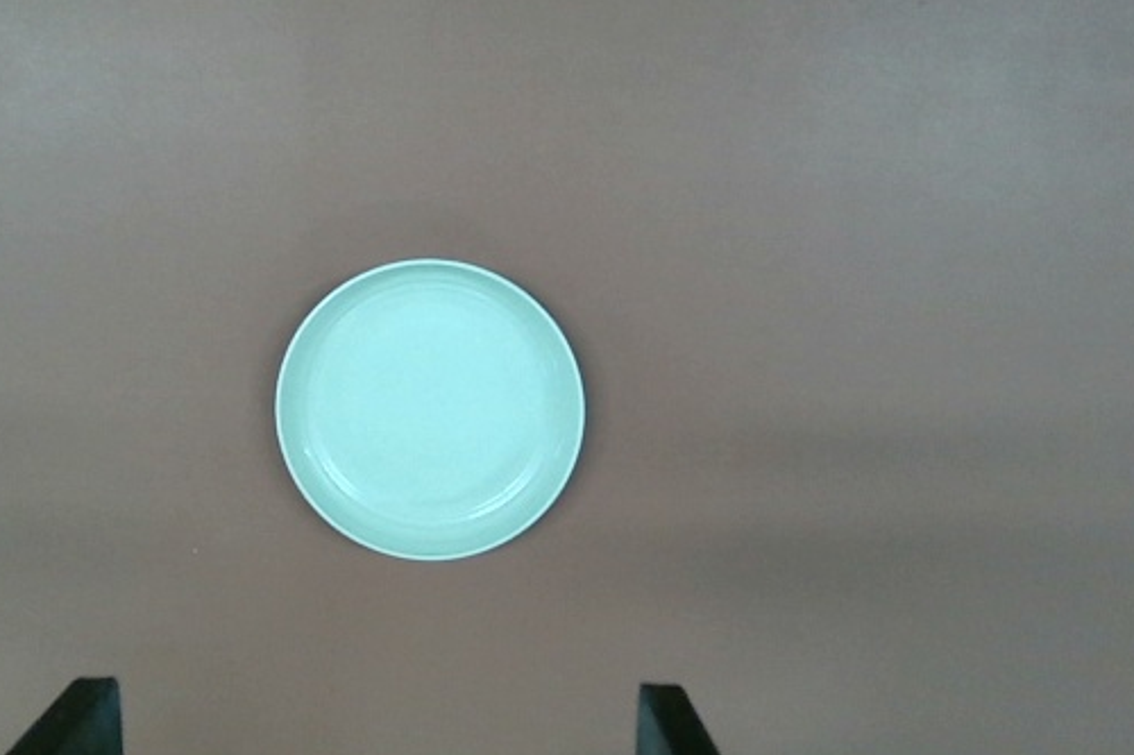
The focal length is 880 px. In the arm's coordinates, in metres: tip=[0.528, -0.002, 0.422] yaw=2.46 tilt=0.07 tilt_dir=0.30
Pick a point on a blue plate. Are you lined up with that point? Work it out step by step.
Blue plate: pixel (432, 402)
Where the gripper would land: (446, 367)
Gap right in the picture ~ -0.010 m
Gap up in the picture ~ -0.024 m
Picture right, in the arm's axes = (cos(yaw), sin(yaw)) = (cos(2.46), sin(2.46)) = (-0.777, 0.630)
Picture up, in the arm's axes = (-sin(yaw), cos(yaw)) = (-0.630, -0.777)
Move = gap right * picture right + gap up * picture up = -0.010 * (-0.777, 0.630) + (-0.024) * (-0.630, -0.777) = (0.023, 0.012) m
Goal = tip + move = (0.528, -0.002) + (0.023, 0.012) = (0.551, 0.010) m
Distance to move = sqrt(0.023**2 + 0.012**2) = 0.026 m
Lined up (within 0.02 m)? 0.026 >= 0.02, so no
